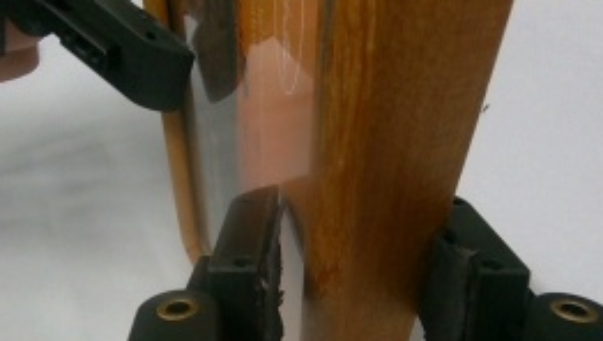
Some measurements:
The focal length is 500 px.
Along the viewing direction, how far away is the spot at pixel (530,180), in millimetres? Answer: 250 millimetres or so.
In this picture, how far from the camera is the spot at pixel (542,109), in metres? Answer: Around 0.289 metres.
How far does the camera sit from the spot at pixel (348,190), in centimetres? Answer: Looks like 6.9 centimetres.
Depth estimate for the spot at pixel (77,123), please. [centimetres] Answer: Its depth is about 34.0 centimetres.
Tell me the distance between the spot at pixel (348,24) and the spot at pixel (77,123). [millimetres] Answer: Roughly 322 millimetres in a straight line.
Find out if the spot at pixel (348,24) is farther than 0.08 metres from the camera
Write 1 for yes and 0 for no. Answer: 0
